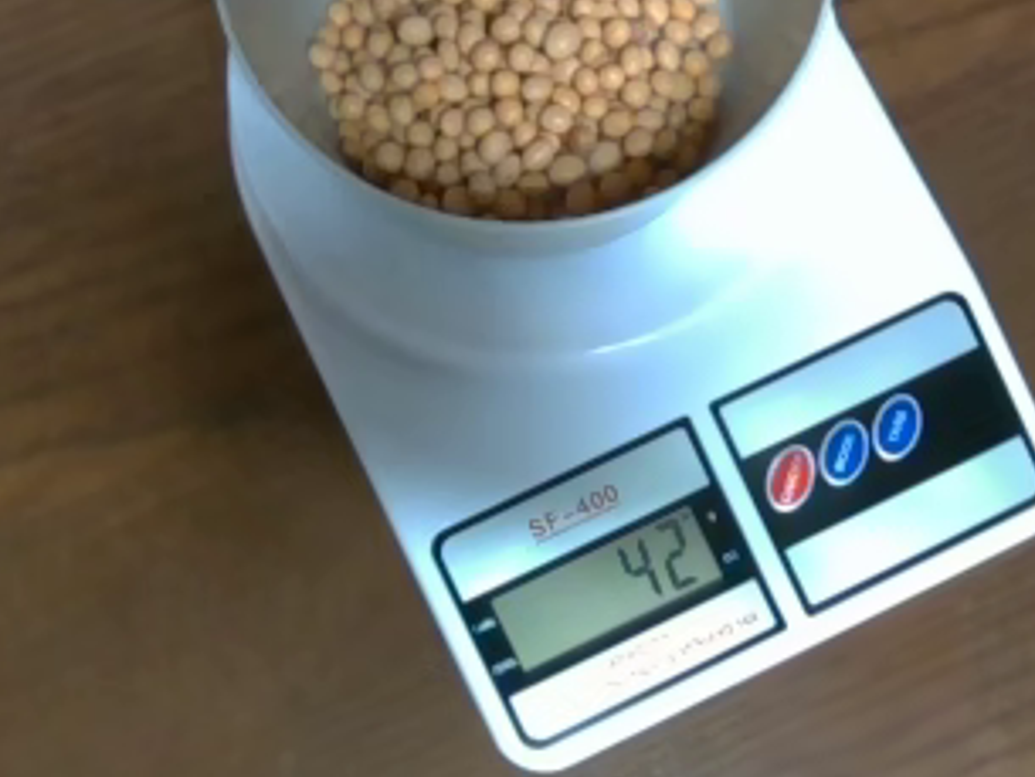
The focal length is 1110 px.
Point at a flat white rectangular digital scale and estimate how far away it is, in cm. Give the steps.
Position in the image: (378, 327)
Endpoints: (351, 436), (915, 168)
Apparent size = √((915 − 351)² + (436 − 168)²) = 624 px
True size ≈ 15.0 cm
Depth = focal length × true size ÷ apparent size = 1110 × 15.0 ÷ 624 = 26.7 cm
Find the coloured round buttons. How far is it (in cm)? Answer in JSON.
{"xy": [850, 449], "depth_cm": 26.1}
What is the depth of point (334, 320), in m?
0.258
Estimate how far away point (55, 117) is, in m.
0.290
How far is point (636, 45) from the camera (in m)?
0.242
